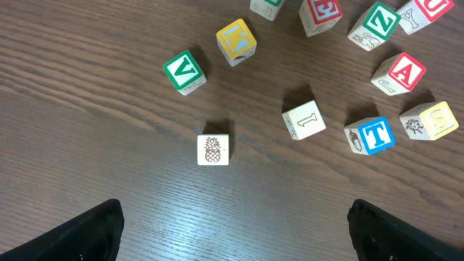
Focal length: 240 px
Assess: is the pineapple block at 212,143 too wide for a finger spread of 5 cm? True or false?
false

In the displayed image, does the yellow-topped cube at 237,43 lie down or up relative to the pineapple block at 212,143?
up

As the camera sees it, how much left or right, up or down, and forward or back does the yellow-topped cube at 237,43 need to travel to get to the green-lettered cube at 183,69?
left 5.3 cm; down 2.6 cm; back 0.0 cm

